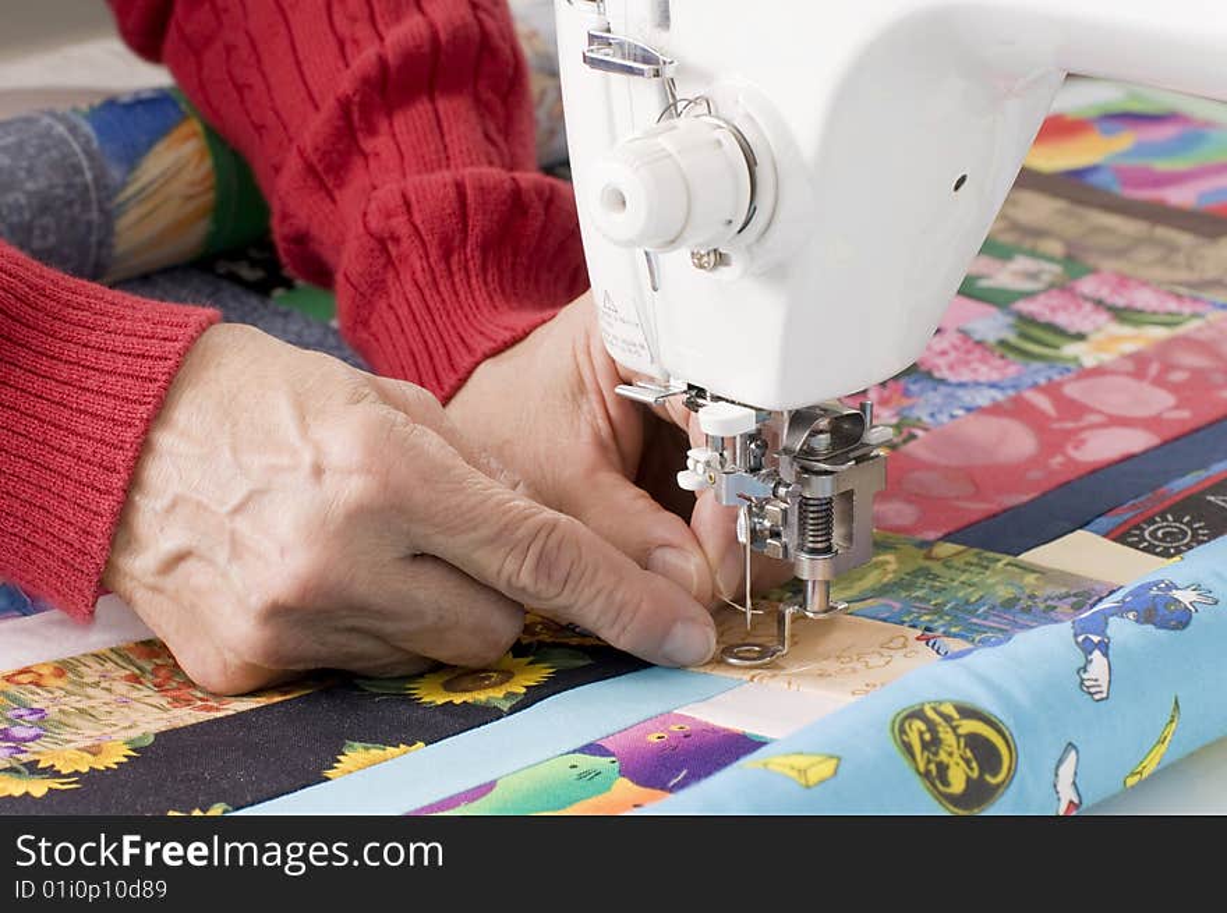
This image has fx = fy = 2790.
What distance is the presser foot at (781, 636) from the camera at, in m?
approximately 0.562 meters
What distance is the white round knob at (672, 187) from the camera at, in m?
approximately 0.498 meters
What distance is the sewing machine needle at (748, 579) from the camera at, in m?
approximately 0.555 meters
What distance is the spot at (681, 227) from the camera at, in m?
approximately 0.502 meters
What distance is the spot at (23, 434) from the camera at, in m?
approximately 0.569 meters
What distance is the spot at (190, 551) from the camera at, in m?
approximately 0.555 meters
